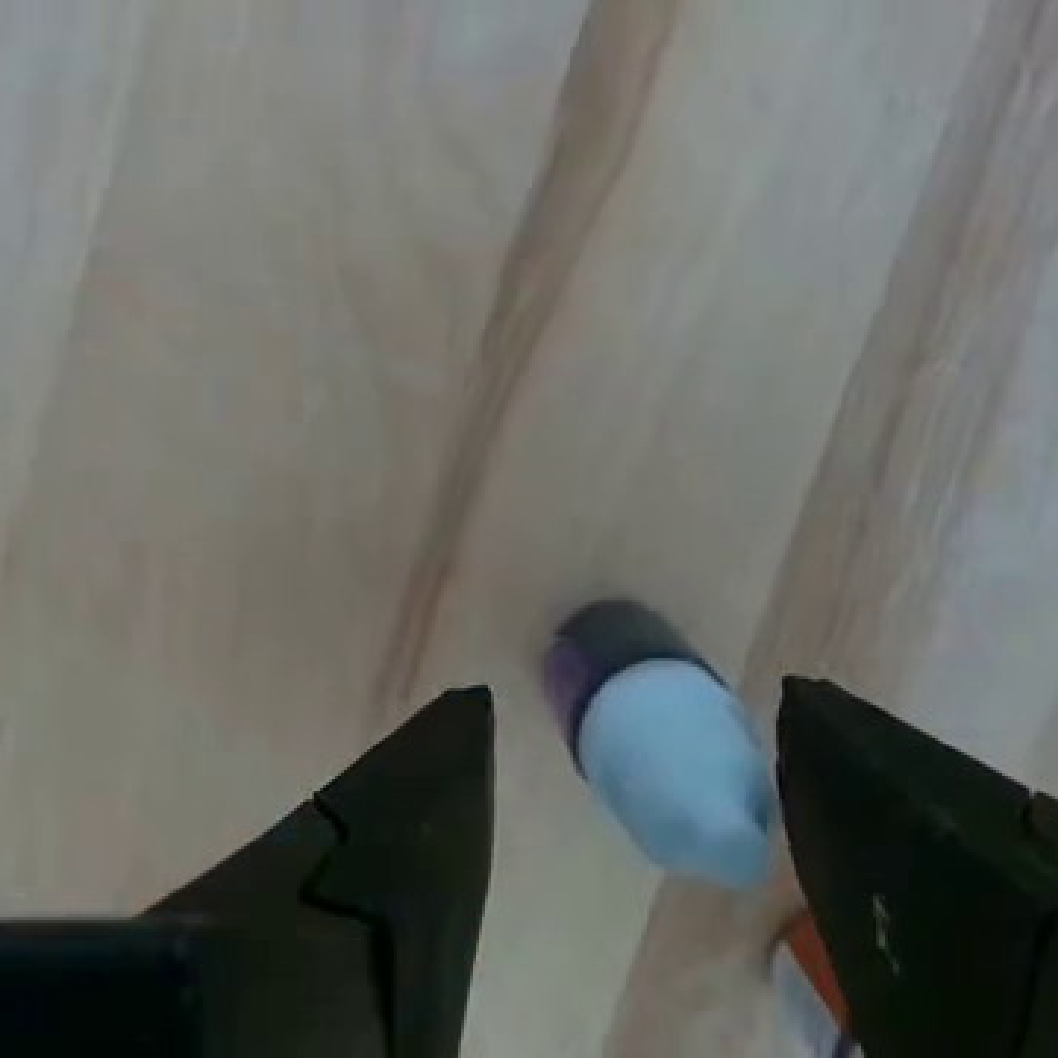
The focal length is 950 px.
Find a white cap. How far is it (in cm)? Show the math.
Pixel: (671, 771)
Edge pixels: (626, 670), (734, 886)
Apparent size = √((734 - 626)² + (886 - 670)²) = 241 px
Real size ≈ 2.4 cm
Distance = focal length · real size / apparent size = 950 · 2.4 / 241 = 9.5 cm
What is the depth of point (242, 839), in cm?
12.2
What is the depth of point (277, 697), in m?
0.120
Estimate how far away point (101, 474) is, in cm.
11.3
